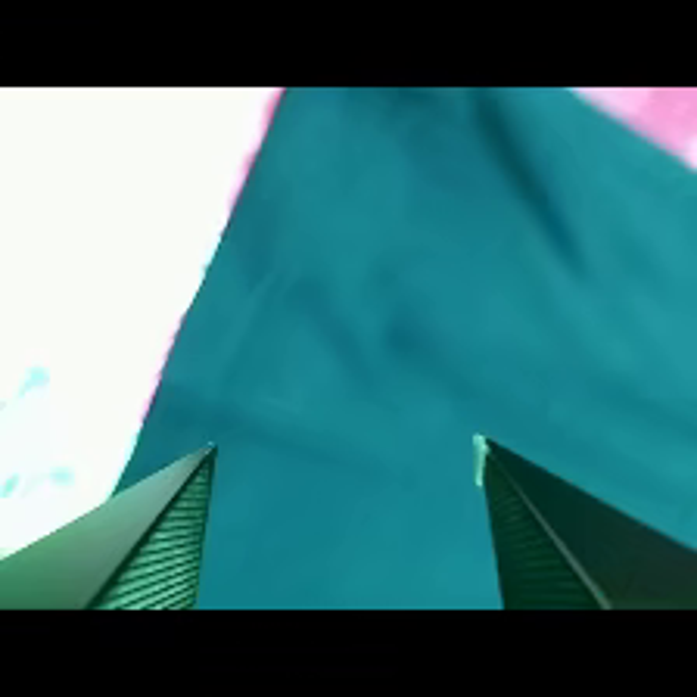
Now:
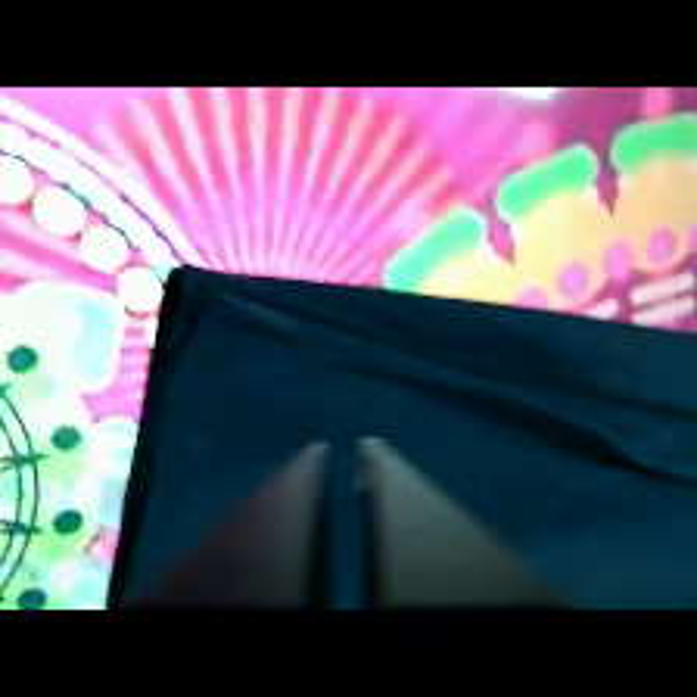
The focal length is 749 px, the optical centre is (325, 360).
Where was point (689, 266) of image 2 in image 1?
out of view
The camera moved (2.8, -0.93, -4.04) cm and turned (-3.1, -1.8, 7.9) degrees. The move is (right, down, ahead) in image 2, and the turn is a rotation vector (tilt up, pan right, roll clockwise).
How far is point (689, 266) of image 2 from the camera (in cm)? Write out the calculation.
Match in image 1: out of view, so can't triangulate
Estimated depth: about 34.9 cm
